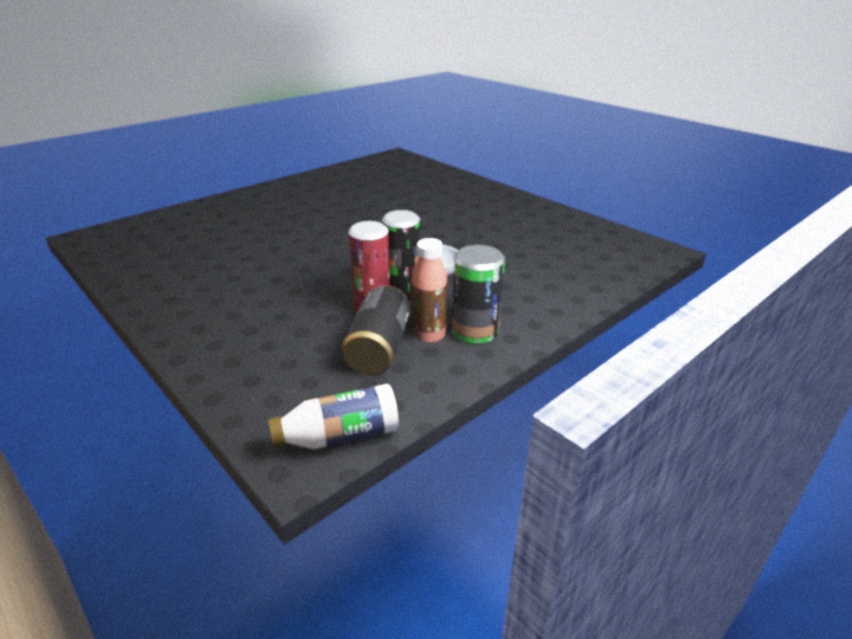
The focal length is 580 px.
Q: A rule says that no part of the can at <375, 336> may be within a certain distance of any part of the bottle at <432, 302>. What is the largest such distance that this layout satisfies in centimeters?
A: 0.5 cm.
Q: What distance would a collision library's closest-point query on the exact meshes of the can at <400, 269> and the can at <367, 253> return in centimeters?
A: 0.6 cm.
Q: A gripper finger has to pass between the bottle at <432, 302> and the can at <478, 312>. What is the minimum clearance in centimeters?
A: 0.9 cm.
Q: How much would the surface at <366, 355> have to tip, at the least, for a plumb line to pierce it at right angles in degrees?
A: 90°.
